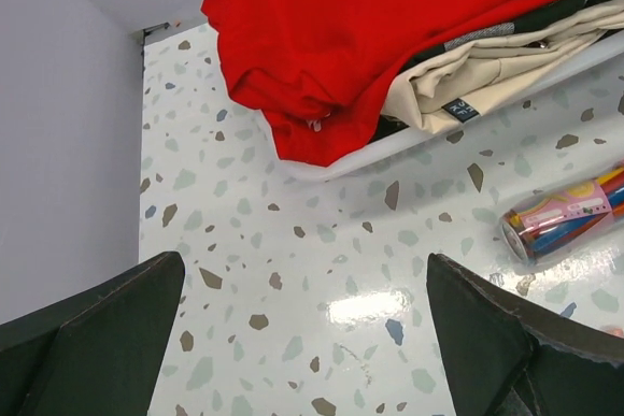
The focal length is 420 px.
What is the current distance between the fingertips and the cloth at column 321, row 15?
Approx. 0.224 m.
